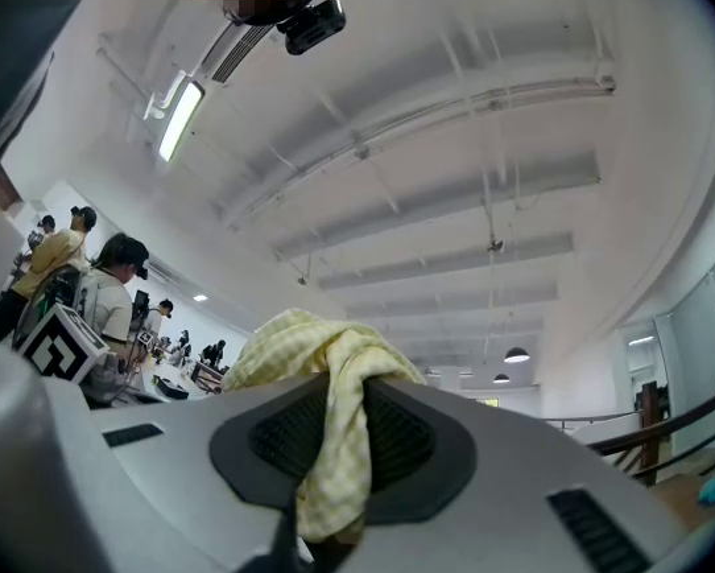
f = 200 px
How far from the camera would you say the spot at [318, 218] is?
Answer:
Estimated at 3.27 m.
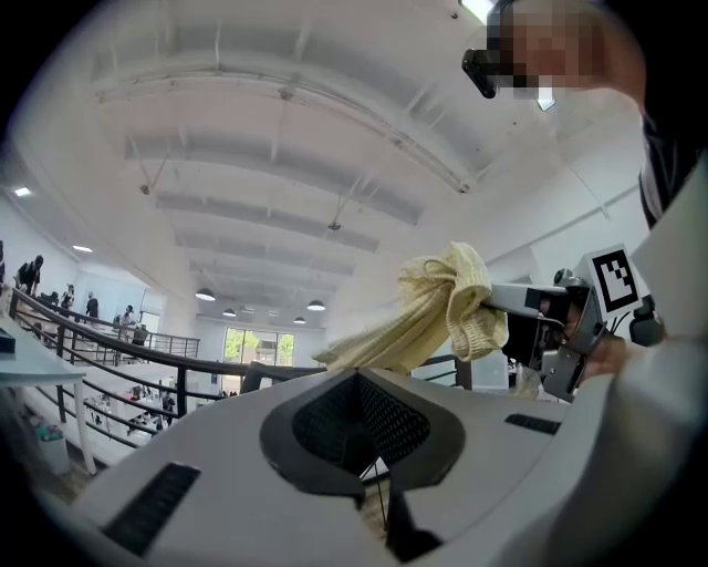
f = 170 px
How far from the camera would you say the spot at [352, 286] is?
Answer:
Estimated at 5.55 m.
